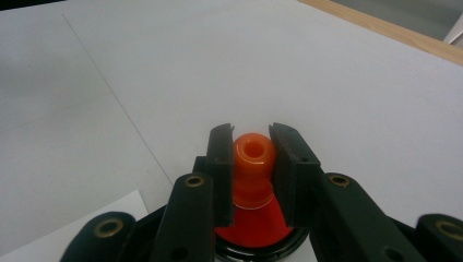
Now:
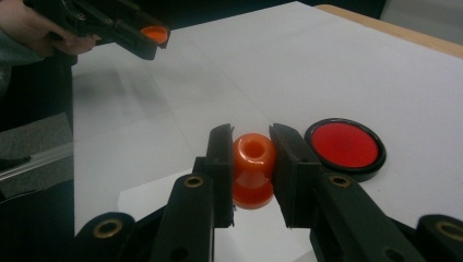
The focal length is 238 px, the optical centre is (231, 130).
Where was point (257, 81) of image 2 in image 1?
[145, 79]
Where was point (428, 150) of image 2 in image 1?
[373, 183]
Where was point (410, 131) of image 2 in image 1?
[349, 153]
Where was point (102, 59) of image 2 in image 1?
out of view
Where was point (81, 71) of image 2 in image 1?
out of view
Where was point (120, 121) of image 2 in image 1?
out of view
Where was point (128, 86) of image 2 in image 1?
out of view
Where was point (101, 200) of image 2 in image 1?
out of view
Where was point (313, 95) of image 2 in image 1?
[222, 99]
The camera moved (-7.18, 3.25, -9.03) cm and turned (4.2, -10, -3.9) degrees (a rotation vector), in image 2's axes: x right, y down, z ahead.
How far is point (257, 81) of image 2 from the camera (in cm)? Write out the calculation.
In image 1: (145, 79)
Lens distortion: small
Without the rotation = (145, 79) rotated by (-4.2, 10, 3.9) degrees = (193, 95)
Parallax in x = 193 - 257 = -64 px
Pixels from centre = 193 - 231 = -38 px
Depth = (focal length * move right - pixels from centre * move ahead) / parallax = (238 * (-7.18) - (-38) * (-9.03)) / (-64) = (-1708.84 - 343.14) / (-64) = -2051.98 / (-64) = 32.1 cm
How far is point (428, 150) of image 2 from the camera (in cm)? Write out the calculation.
In image 1: (373, 183)
Lens distortion: small
Without the rotation = (373, 183) rotated by (-4.2, 10, 3.9) degrees = (435, 223)
Parallax in y = 223 - 150 = 73 px
Pixels from centre = 223 - 130 = 93 px
Depth = (focal length * move down - pixels from centre * move ahead) / parallax = (238 * 3.25 - 93 * (-9.03)) / 73 = (773.5 - (-839.79)) / 73 = 1613.29 / 73 = 22.1 cm
